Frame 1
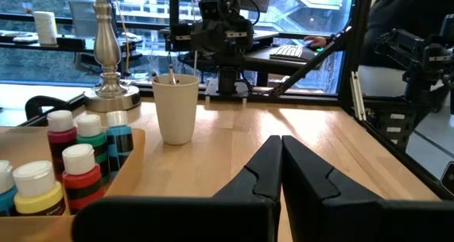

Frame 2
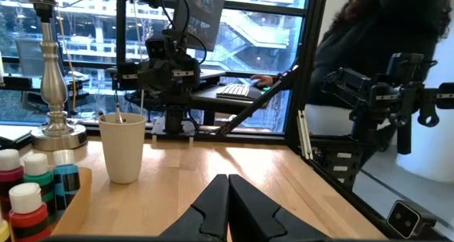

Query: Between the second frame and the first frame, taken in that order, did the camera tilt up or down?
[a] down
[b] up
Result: a
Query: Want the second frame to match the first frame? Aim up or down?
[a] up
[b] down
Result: b
